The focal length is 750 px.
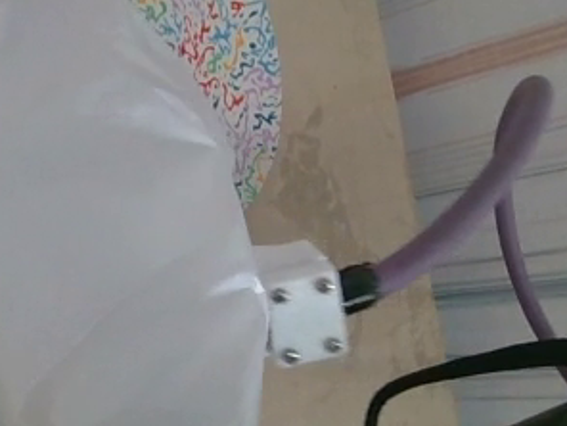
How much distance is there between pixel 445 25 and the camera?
0.782m

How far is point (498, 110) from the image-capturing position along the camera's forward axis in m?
0.764

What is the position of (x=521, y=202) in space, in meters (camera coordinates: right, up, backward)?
(0.222, 0.010, -0.760)

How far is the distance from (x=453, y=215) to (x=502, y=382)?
2.158 feet

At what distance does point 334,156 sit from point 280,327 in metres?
0.480

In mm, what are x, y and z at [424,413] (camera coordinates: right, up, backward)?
(121, -176, -684)

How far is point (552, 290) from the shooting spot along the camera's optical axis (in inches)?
29.65

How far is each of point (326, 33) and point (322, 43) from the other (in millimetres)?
14

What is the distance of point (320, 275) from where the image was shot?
0.150 m

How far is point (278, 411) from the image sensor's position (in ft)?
1.635

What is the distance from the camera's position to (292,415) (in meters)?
0.511

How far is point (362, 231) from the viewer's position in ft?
2.110

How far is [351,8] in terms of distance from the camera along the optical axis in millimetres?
697

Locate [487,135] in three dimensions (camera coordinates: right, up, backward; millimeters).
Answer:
(194, 75, -771)

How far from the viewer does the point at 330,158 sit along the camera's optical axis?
24.25 inches
